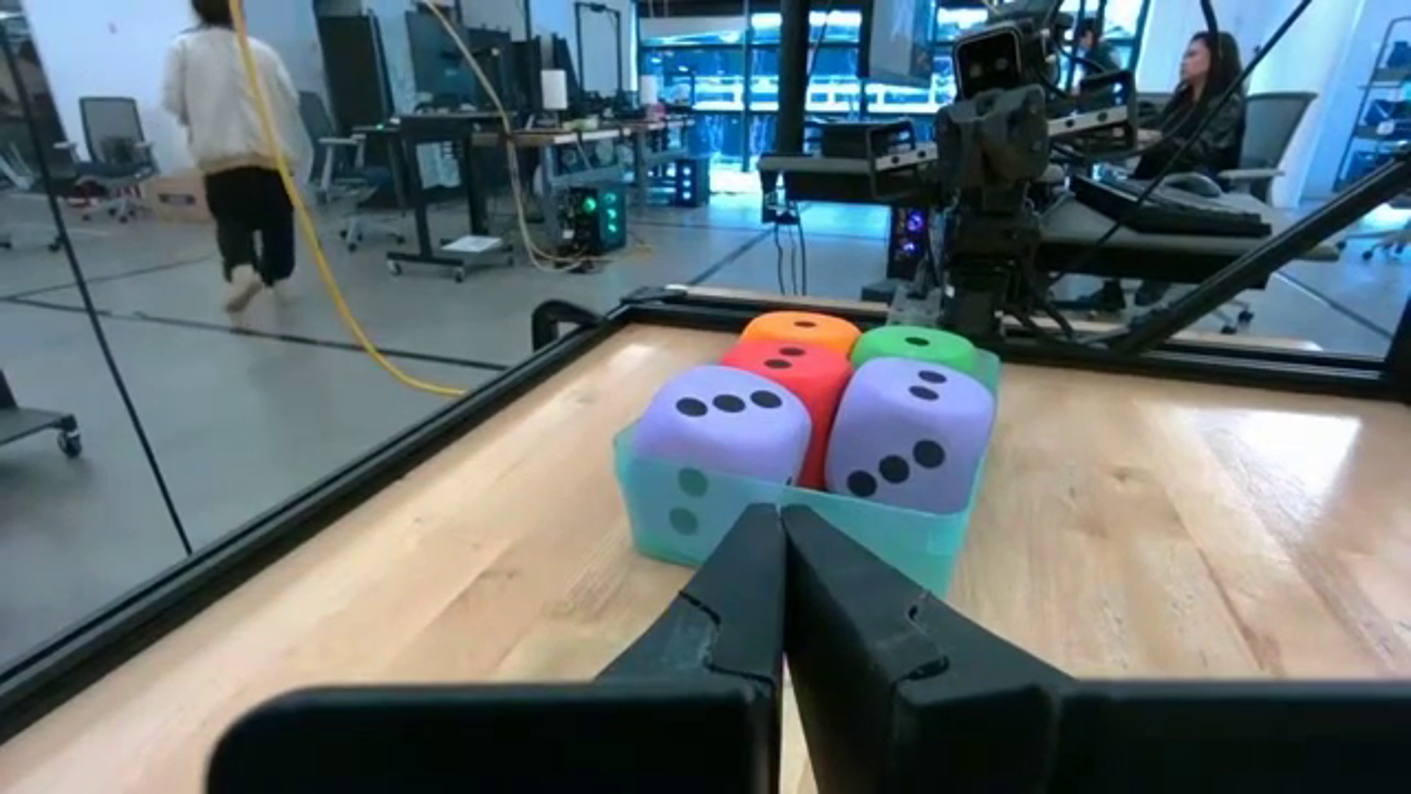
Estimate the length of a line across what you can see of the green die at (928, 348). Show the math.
Physical size ≈ 7.8 cm
Edge pixels: (856, 346), (975, 350)
Size in pixels = sqrt((975 - 856)^2 + (350 - 346)^2) = 119 px
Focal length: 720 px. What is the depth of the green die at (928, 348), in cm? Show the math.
Distance from the camera = focal length * physical size / size in pixels = 720 * 7.8 / 119 = 47.2 cm
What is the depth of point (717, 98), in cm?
483.6
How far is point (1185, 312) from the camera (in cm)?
64.1
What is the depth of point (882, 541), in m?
0.34
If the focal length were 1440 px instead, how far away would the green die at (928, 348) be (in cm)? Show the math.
Distance from the camera = focal length * physical size / size in pixels = 1440 * 7.8 / 119 = 94.4 cm
